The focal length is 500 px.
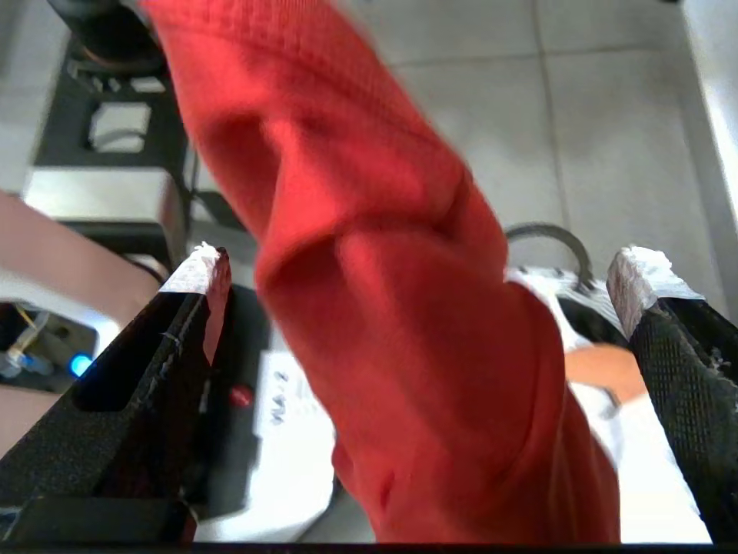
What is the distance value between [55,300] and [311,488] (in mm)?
346

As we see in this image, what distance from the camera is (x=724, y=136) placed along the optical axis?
799 mm

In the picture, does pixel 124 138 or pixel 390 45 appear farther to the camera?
pixel 390 45

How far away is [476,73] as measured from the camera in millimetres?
1045

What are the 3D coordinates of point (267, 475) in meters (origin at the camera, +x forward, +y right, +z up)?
(0.563, -0.115, -0.226)

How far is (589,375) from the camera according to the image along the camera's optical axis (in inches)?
18.98

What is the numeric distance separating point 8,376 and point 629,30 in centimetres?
121.7

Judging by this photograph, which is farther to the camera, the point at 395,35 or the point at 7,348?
the point at 395,35

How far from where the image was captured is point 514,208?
0.925 meters

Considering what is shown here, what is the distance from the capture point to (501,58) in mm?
1050

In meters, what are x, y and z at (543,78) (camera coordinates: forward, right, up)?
(1.019, 0.366, 0.414)

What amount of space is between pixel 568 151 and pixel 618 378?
1.986 ft

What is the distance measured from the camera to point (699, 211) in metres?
0.871

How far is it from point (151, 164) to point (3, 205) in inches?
8.80

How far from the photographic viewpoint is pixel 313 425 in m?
0.574

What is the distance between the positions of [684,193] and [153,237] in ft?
2.944

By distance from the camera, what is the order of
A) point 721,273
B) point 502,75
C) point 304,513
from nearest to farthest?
point 304,513, point 721,273, point 502,75

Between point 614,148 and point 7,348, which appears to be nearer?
point 7,348

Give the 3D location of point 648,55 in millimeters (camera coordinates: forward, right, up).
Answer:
(1003, 581, 459)

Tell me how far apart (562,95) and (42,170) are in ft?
3.009

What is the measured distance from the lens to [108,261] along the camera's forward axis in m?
0.368

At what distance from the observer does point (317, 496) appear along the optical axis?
54.9cm

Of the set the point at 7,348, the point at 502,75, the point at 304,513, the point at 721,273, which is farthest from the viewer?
the point at 502,75
